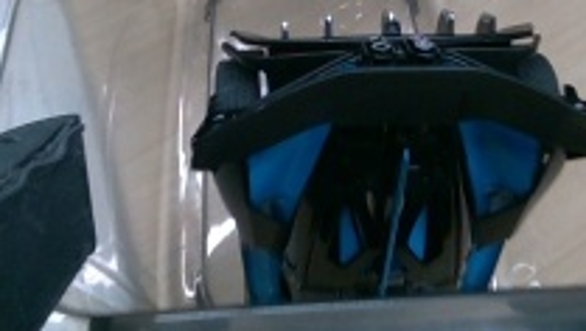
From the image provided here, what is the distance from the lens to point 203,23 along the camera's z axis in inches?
11.61

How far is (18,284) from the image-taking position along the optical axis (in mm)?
76

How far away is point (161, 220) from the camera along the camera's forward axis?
24.9cm

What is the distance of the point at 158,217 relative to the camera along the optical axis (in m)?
0.250

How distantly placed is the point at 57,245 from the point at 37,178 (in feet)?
0.035

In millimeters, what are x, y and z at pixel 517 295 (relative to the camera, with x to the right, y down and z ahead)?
(37, 21, 101)

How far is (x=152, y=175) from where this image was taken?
25.8cm

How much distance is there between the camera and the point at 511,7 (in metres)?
0.232

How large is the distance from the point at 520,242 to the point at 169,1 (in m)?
0.191

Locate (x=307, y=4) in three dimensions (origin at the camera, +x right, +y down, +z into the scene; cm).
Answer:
(0.7, -8.1, 30.0)

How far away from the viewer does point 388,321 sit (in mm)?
97

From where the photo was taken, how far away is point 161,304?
0.768 ft

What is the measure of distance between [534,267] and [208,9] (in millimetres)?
189

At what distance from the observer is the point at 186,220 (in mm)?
249

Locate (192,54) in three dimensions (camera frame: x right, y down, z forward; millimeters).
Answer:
(-47, -53, 286)

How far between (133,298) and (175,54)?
0.115 m
